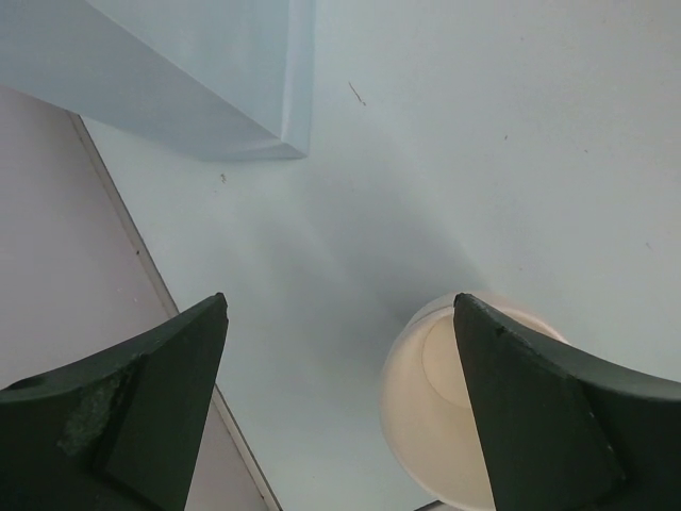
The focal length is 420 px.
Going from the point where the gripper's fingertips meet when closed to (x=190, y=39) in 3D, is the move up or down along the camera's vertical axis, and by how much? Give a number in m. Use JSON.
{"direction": "up", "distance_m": 0.118}

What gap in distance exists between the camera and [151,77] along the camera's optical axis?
0.638ft

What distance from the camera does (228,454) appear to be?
41.7cm

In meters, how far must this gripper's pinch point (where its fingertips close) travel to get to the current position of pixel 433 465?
0.10

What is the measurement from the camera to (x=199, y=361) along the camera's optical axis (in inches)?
4.80

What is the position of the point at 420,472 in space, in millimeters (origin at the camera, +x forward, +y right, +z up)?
(182, 34, -94)

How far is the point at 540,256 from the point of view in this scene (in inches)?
12.11

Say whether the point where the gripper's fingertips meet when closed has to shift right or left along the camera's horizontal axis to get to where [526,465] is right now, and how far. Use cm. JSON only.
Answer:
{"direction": "right", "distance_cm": 4.3}

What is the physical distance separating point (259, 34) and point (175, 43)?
0.09m

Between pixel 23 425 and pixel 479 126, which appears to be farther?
pixel 479 126

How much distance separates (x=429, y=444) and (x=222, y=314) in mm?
126

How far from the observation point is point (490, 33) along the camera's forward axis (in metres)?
0.32

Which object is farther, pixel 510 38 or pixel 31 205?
pixel 31 205

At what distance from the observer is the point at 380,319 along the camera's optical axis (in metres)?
0.34

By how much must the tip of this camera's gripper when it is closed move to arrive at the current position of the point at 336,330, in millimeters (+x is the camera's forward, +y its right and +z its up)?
(200, -4, -43)

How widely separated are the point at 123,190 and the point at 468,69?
335mm

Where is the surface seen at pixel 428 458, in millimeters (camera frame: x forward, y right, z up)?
(195, 40, -94)

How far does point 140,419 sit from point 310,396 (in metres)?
0.28

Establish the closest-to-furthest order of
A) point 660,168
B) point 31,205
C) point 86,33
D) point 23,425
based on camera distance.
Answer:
1. point 23,425
2. point 86,33
3. point 660,168
4. point 31,205

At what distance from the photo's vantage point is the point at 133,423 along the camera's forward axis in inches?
3.33

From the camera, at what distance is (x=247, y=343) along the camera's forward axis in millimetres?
371

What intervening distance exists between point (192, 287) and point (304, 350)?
0.12 metres

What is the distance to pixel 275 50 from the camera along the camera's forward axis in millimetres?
275

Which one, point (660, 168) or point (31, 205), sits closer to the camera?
point (660, 168)

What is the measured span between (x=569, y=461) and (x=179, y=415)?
9.1 cm

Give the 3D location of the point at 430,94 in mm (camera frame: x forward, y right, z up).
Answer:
(328, 68, 130)

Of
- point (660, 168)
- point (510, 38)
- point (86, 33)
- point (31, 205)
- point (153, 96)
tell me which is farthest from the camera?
point (31, 205)
